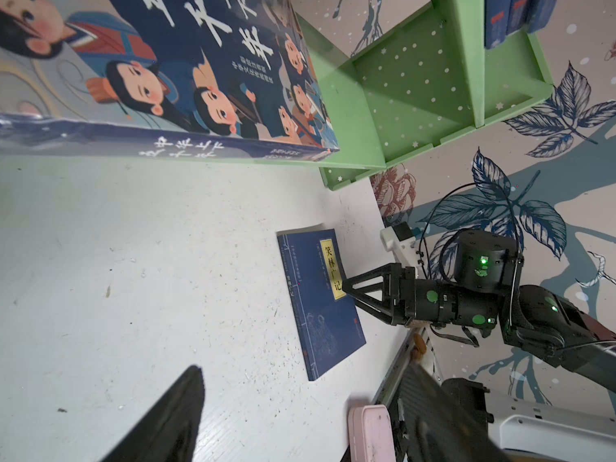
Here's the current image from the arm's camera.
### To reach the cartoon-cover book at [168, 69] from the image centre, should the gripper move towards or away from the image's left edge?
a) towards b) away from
a

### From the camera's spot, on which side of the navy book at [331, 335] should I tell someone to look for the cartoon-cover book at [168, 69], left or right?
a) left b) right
a

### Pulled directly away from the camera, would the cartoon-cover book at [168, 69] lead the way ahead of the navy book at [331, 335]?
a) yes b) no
b

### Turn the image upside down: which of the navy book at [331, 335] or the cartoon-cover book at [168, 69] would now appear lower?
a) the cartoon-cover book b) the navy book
a

